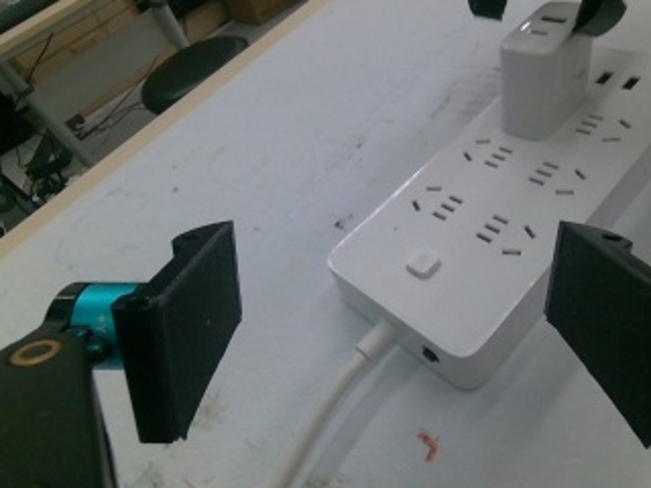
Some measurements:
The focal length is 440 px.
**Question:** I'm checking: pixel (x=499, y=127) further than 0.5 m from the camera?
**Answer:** no

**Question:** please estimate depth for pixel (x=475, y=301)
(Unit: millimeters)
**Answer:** roughly 175 mm

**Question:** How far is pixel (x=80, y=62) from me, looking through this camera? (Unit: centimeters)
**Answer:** roughly 162.0 cm

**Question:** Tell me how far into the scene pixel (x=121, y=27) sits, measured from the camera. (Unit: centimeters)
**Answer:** roughly 179.1 cm

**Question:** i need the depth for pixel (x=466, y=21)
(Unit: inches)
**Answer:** roughly 15.3 in

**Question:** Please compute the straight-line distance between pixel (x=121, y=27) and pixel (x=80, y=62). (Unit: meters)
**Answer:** roughly 0.278 m

